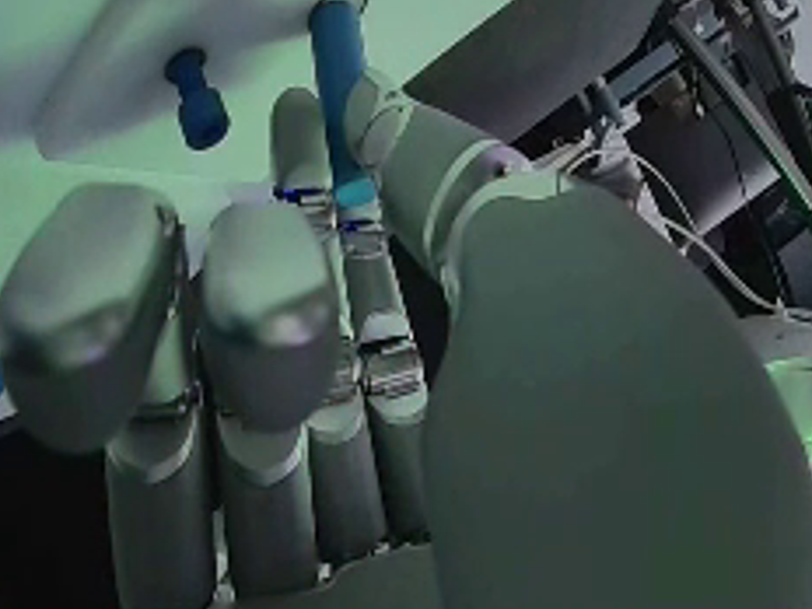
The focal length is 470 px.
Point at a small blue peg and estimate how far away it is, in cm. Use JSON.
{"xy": [190, 96], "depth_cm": 11.0}
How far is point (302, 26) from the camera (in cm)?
14.3
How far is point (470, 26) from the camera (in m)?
0.23
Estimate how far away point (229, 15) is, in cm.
11.6
